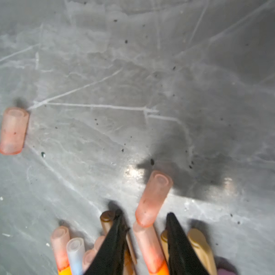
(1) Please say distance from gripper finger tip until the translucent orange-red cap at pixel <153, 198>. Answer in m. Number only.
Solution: 0.015
